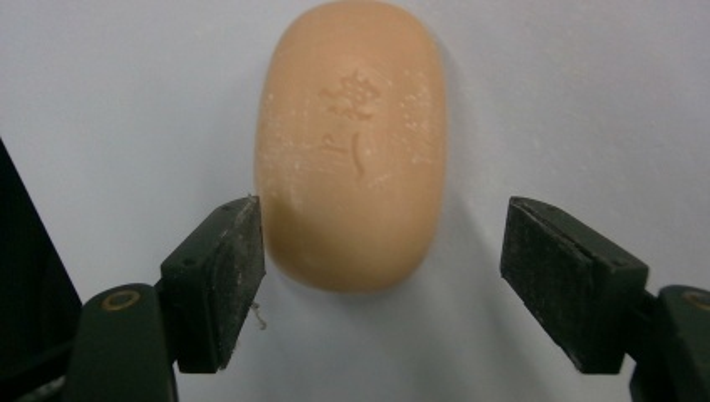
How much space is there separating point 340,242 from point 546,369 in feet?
0.25

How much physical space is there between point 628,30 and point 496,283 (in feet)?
0.31

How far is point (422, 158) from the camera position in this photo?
0.324 feet

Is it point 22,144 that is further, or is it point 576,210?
point 22,144

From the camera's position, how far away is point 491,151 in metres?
0.12

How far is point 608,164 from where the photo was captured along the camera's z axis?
4.61 inches

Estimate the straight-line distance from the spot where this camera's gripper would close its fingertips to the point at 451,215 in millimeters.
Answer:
24

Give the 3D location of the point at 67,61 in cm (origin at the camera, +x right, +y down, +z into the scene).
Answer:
(-11.1, -5.4, 13.9)

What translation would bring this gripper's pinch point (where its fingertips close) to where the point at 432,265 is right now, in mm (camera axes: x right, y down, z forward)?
(17, 15, 6)

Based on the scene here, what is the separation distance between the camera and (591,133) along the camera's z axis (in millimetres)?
119

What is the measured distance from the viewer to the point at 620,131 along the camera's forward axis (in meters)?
0.12

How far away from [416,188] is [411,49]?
0.131 feet

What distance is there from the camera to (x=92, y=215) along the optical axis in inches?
5.17

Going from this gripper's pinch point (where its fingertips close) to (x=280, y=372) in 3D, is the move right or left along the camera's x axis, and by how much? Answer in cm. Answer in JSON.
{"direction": "left", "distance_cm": 3.3}

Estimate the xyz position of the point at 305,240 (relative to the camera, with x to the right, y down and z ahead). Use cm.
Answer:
(-1.3, 1.1, 10.1)

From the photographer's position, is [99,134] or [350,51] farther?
[99,134]

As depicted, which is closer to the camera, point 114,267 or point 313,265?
point 313,265

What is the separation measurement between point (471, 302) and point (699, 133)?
3.57 inches

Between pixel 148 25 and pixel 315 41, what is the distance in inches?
3.08

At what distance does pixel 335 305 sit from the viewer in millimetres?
120

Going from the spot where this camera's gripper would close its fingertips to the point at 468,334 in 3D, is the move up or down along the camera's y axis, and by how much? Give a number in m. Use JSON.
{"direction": "down", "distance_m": 0.036}

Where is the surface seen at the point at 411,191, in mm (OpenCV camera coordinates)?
(15, -2, 98)

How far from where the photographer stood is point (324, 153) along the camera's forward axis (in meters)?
0.10

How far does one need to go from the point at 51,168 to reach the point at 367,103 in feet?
0.40

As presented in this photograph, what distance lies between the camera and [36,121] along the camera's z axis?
13.8cm
